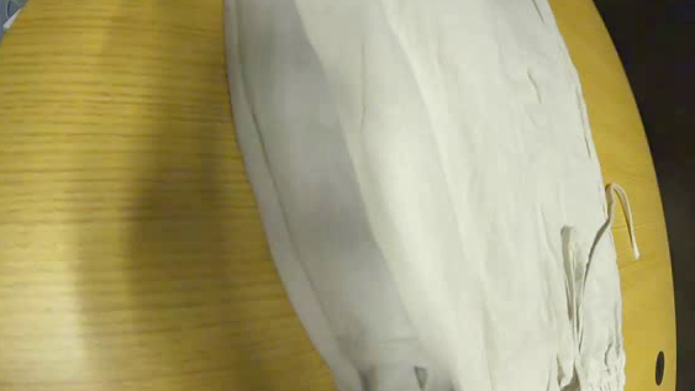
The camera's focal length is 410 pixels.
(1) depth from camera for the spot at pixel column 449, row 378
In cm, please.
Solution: About 15.3 cm
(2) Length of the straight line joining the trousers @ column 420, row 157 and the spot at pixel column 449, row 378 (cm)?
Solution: About 11.5 cm
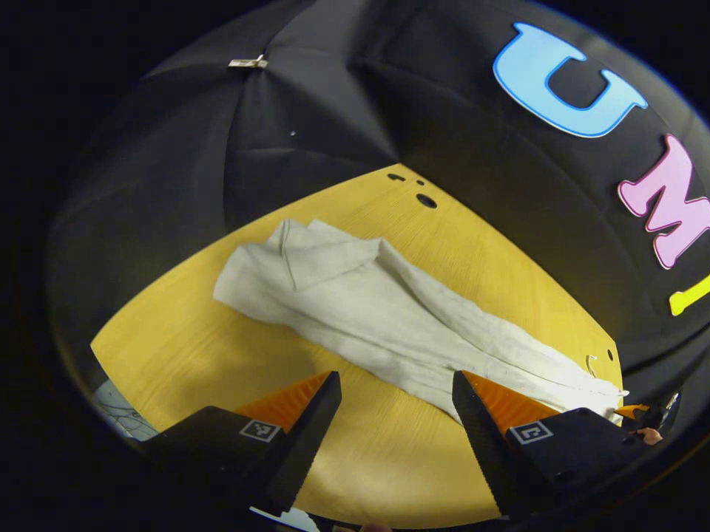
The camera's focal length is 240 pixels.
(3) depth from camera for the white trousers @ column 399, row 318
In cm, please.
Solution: About 23.4 cm
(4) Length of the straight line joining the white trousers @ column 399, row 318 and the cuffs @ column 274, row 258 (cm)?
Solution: About 14.3 cm
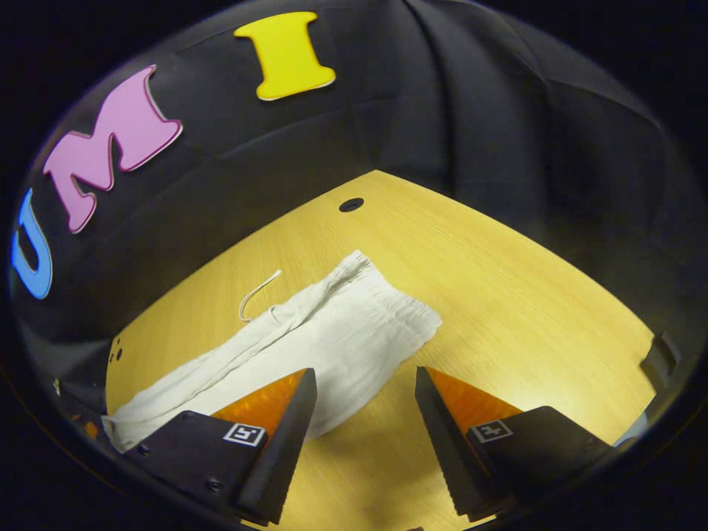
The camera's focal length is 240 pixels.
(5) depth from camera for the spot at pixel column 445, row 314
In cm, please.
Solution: About 21.2 cm
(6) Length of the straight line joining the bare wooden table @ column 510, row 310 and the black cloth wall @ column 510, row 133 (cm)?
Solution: About 47.1 cm
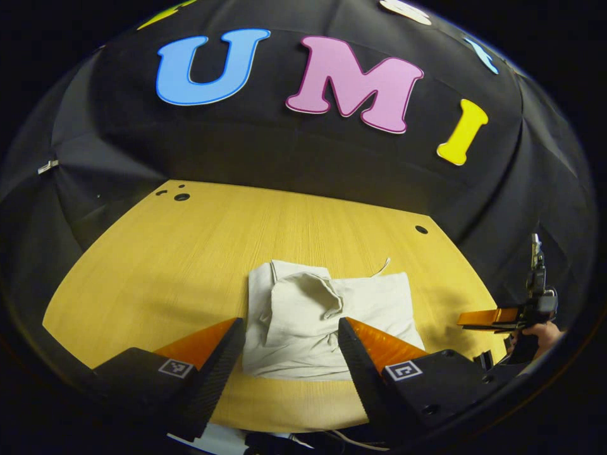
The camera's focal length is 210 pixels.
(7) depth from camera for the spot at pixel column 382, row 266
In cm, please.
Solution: About 43.5 cm
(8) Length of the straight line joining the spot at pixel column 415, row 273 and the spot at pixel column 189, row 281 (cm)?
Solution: About 49.3 cm
